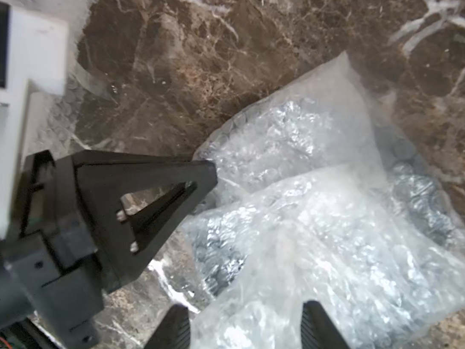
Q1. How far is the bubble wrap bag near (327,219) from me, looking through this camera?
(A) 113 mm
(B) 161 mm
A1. B

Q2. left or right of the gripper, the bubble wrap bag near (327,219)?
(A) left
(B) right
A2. B

